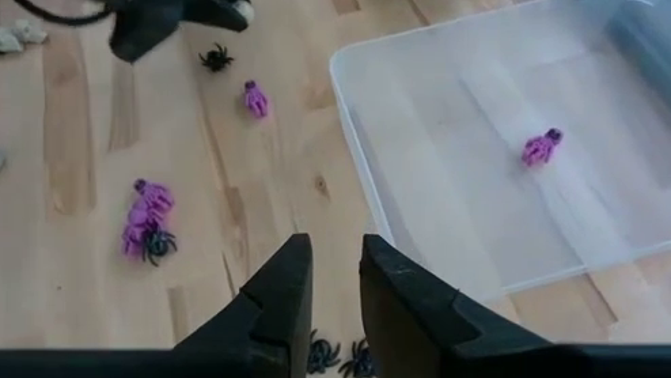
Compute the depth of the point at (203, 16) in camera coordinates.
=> 33.9 centimeters.
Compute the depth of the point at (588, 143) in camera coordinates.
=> 34.5 centimeters.
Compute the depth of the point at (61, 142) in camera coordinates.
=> 35.8 centimeters.
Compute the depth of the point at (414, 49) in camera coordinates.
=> 33.4 centimeters.
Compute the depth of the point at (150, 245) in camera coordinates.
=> 30.4 centimeters.
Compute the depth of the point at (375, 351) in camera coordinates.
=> 9.3 centimeters.
